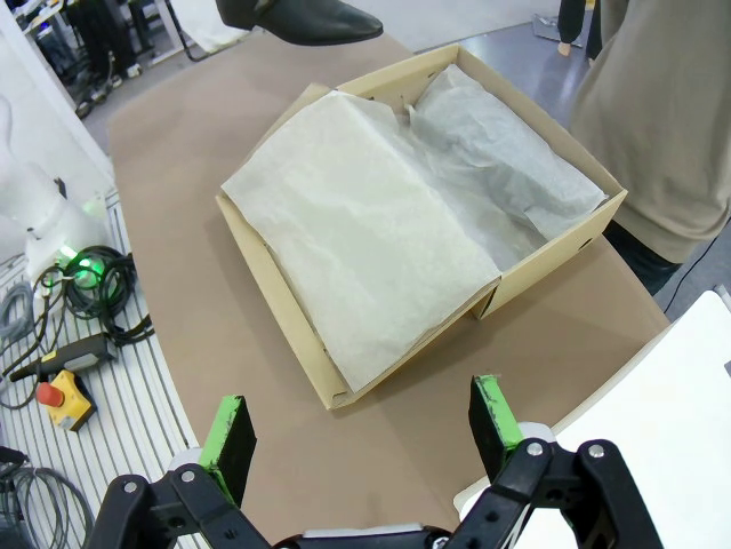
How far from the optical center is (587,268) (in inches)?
19.58

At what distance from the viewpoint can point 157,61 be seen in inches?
93.47

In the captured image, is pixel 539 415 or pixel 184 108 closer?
pixel 539 415

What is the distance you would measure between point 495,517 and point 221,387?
17.69 inches

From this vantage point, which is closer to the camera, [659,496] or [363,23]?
[659,496]

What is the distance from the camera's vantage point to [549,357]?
0.454 m

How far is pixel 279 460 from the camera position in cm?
42.8

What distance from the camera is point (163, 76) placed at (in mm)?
2292

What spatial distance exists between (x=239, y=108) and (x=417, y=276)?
1.622ft

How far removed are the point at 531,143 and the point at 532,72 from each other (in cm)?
202.4

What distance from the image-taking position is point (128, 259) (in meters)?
0.702

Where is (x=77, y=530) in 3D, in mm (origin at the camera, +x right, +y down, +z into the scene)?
(-500, 427, 492)

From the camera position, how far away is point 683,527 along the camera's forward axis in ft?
0.797

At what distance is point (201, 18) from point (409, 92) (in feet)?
7.533

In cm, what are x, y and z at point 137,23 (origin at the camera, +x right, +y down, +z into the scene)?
(-169.9, -192.7, 229.9)

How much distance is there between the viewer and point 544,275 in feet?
1.596

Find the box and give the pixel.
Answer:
(560, 252)
